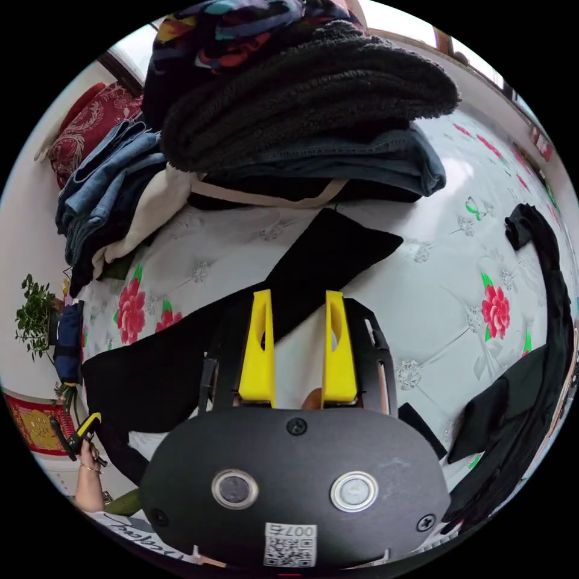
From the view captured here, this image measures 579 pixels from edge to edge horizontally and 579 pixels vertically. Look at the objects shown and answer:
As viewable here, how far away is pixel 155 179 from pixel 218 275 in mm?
355

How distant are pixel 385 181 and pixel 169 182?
1.342ft

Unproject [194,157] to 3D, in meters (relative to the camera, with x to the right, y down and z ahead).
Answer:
(-0.133, -0.193, 0.170)

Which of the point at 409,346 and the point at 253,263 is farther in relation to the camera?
the point at 253,263

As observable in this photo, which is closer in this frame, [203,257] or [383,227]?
[383,227]

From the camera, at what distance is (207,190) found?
225mm

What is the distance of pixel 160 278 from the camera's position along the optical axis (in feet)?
0.86

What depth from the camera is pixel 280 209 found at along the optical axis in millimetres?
233

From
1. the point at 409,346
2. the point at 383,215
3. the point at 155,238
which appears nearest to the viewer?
the point at 409,346

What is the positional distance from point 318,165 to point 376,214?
0.328 feet

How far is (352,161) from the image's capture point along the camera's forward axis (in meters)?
0.15

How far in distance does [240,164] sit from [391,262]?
0.24m

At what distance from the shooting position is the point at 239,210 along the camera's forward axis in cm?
25.3

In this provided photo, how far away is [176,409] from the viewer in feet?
0.60

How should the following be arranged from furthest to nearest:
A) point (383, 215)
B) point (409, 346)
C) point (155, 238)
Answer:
point (155, 238), point (383, 215), point (409, 346)

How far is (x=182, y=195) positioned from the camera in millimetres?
258

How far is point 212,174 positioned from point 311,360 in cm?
30.7

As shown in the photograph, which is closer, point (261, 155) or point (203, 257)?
point (261, 155)

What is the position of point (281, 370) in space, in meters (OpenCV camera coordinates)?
(-0.007, 0.087, 0.180)

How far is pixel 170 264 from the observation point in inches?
10.35

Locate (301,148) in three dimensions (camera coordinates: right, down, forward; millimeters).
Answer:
(15, -165, 150)

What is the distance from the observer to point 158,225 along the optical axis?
0.28m

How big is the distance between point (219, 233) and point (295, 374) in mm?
234
